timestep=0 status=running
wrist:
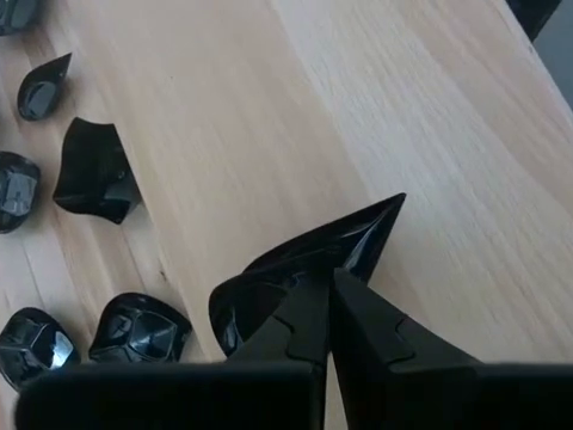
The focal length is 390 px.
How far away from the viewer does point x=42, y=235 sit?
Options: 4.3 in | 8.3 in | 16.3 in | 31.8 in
16.3 in
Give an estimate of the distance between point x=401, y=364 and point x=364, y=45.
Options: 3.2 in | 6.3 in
6.3 in
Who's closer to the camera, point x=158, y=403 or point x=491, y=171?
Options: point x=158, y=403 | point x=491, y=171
point x=158, y=403
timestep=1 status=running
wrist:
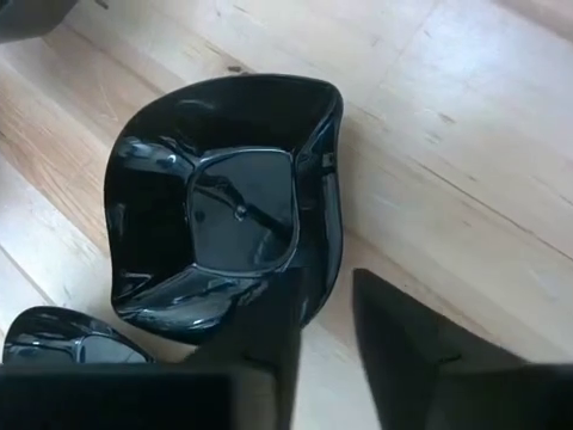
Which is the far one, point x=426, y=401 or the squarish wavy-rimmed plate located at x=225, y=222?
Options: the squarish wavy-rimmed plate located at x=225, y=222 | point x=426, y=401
the squarish wavy-rimmed plate located at x=225, y=222
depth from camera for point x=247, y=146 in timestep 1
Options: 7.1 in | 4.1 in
4.1 in
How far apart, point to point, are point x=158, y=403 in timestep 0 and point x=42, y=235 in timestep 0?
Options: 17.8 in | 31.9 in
17.8 in
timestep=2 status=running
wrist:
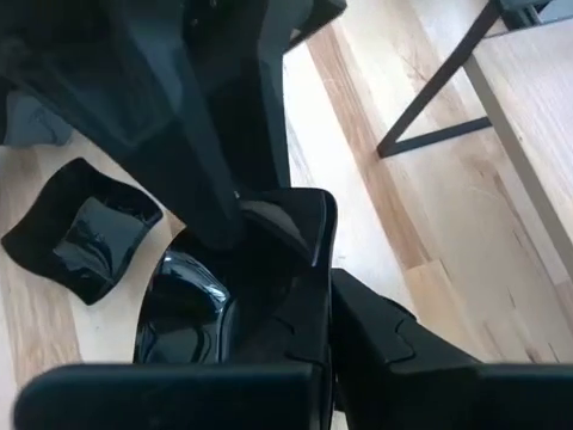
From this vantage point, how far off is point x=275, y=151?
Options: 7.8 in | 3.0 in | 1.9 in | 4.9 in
4.9 in
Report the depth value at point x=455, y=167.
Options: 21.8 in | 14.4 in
14.4 in
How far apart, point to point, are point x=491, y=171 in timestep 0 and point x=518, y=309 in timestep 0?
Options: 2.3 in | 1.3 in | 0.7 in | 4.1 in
2.3 in
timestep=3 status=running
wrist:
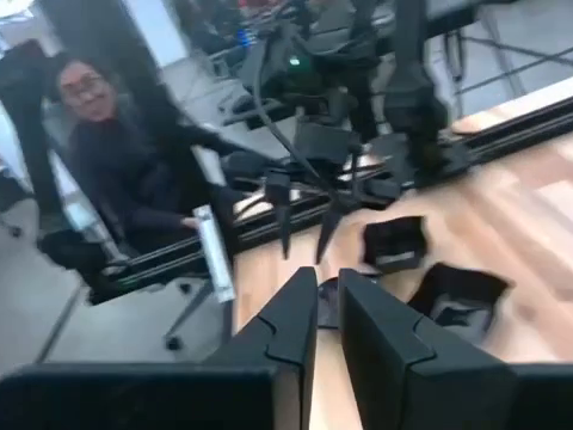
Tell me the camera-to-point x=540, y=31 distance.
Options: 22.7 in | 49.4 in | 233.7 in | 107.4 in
107.4 in
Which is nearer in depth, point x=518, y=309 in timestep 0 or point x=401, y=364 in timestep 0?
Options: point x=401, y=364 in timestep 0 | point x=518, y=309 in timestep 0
point x=401, y=364 in timestep 0
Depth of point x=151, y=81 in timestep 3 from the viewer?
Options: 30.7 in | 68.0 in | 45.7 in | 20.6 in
20.6 in
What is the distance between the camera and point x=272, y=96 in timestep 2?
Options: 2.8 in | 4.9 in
4.9 in
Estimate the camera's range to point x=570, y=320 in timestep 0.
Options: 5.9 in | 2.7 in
5.9 in
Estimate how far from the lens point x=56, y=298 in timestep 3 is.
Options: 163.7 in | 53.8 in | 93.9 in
93.9 in
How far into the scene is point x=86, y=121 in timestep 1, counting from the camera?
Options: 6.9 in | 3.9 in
6.9 in
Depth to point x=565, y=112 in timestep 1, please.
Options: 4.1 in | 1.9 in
4.1 in
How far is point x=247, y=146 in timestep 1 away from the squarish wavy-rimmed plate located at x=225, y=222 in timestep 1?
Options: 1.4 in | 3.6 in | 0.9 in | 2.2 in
0.9 in
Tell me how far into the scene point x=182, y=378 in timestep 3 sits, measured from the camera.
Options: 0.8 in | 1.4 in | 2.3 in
1.4 in
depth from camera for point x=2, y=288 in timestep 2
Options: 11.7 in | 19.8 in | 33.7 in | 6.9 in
11.7 in
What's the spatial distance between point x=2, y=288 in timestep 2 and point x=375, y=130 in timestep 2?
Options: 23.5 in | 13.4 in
13.4 in
